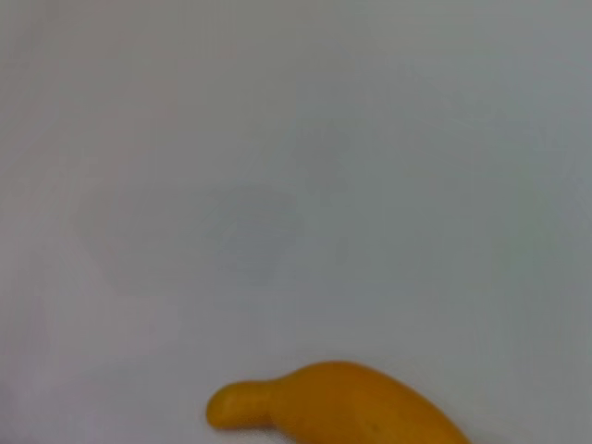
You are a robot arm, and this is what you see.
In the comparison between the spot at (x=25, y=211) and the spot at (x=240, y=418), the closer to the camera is the spot at (x=240, y=418).
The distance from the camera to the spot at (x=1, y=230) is 28.9 centimeters.
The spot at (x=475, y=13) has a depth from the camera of 34.0 centimeters.
